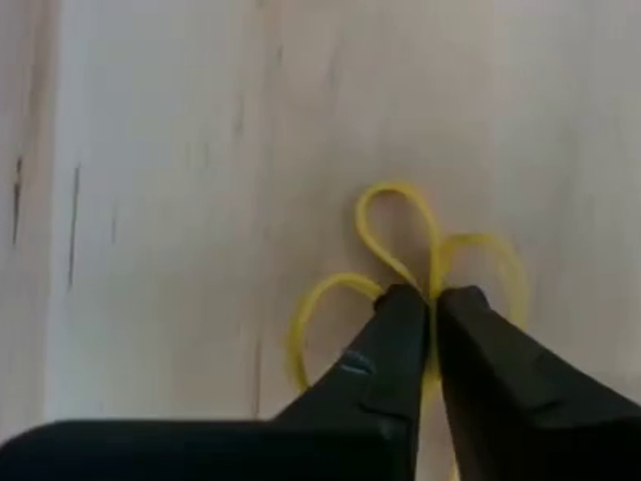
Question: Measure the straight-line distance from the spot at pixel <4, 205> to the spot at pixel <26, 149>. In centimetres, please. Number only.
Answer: 1.0

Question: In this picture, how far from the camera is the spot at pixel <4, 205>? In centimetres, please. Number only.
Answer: 8.9

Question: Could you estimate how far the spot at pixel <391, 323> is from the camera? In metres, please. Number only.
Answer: 0.083

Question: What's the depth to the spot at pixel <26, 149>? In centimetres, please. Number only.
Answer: 8.8

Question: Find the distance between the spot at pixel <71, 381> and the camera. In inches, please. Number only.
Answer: 3.6

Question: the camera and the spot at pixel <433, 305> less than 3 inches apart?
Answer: No

